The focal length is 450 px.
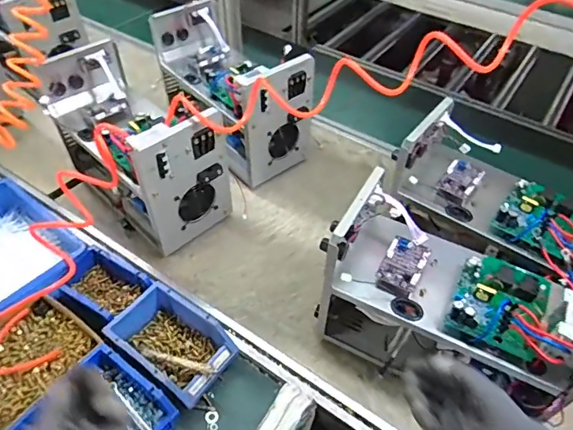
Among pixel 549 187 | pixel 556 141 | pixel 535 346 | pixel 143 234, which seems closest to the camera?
pixel 535 346

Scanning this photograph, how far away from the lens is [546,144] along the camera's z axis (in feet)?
4.19

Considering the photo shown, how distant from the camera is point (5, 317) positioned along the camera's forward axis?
0.72 meters

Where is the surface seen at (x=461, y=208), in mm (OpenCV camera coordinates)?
(306, -10, 786)

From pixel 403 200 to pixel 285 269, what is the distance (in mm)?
267

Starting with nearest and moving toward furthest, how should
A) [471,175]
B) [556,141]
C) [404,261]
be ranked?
1. [404,261]
2. [471,175]
3. [556,141]

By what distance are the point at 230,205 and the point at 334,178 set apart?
303mm

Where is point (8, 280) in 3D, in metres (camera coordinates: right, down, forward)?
(-0.516, 0.123, 0.839)

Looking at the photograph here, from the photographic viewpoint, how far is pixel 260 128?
96.4 centimetres

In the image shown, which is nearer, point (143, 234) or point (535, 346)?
point (535, 346)

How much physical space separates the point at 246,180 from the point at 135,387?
53.4 cm

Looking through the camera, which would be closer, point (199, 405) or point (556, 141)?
point (199, 405)

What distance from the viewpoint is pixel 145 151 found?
2.416ft

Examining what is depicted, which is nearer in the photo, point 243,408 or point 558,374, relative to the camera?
point 558,374

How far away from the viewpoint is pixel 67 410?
433 millimetres

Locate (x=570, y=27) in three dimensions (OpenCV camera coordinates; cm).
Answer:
(50.7, -33.3, 81.6)

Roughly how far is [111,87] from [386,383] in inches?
31.91

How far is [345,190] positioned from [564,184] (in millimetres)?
521

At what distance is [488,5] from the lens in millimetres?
853

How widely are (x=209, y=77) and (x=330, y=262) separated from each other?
57.2 cm

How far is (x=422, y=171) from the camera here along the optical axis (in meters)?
0.94

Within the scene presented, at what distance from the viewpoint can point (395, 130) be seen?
126.2cm

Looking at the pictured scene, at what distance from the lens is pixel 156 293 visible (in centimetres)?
77.4
